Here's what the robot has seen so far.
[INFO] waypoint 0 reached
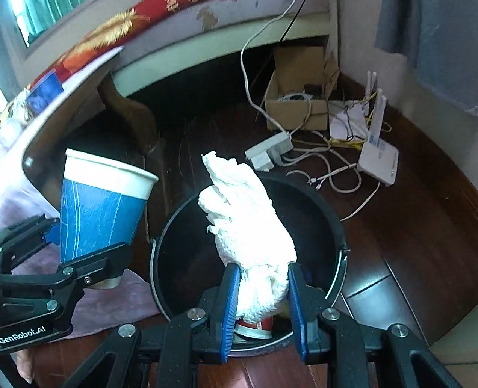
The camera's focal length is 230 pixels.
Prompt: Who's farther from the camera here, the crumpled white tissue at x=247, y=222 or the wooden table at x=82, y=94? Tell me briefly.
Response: The wooden table.

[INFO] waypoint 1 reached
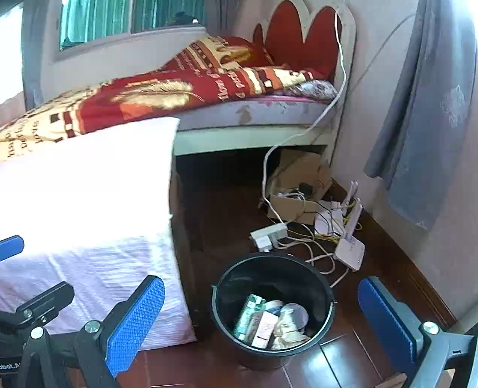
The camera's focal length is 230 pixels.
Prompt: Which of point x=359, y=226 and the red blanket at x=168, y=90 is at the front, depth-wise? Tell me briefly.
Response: The red blanket at x=168, y=90, I think.

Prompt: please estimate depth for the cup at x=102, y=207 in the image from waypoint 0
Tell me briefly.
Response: 12.5 cm from the camera.

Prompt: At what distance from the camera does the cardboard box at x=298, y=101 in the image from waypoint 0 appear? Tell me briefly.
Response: Estimated at 64.3 cm.

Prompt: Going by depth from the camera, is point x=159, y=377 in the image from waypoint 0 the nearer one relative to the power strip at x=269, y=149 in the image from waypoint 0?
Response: yes

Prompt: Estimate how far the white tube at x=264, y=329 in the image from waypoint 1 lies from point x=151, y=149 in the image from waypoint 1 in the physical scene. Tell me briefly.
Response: 46.0 cm or so.

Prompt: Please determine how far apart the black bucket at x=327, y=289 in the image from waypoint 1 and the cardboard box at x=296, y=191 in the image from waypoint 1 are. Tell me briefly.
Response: Best guess: 69.1 cm.

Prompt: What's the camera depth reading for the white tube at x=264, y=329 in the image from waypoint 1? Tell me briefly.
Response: The depth is 42.9 cm.

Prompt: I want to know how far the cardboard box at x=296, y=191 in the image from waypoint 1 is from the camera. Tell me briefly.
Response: Somewhere near 106.6 cm.

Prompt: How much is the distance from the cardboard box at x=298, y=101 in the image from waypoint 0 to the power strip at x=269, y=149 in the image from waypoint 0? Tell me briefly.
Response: I get 18.3 cm.

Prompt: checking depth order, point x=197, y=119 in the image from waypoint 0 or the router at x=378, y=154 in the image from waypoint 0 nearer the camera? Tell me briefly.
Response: Pretty sure it's the router at x=378, y=154 in the image from waypoint 0.

